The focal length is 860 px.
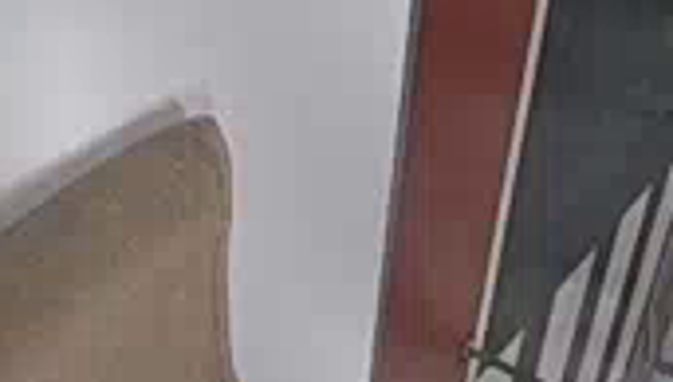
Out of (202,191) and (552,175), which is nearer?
(202,191)

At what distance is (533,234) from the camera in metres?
3.906

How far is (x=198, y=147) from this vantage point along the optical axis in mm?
423

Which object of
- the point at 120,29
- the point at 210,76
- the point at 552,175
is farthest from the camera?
the point at 552,175

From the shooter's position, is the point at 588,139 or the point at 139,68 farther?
the point at 588,139

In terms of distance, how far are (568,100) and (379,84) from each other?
127.85 inches

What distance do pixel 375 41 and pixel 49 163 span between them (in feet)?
0.873

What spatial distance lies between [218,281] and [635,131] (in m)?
4.676

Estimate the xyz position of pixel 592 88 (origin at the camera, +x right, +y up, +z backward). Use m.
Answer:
(1.084, 0.445, -3.907)

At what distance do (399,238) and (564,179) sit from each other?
1.525m

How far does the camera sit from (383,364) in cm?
300.6

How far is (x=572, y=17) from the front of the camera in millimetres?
3406

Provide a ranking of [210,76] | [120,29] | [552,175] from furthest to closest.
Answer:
[552,175] > [210,76] > [120,29]

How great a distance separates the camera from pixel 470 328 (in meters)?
3.634

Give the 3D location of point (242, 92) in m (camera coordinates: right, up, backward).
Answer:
(-0.052, 0.053, -0.460)

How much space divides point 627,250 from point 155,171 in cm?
551.6

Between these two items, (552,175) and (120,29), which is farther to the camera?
(552,175)

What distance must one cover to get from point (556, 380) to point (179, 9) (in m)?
5.136

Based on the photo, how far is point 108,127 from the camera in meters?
0.384

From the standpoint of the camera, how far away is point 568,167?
13.130ft

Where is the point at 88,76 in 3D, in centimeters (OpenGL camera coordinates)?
(-10.9, 5.0, -36.2)

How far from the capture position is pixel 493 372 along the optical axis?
4.109 metres

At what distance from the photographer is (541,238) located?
4.031m
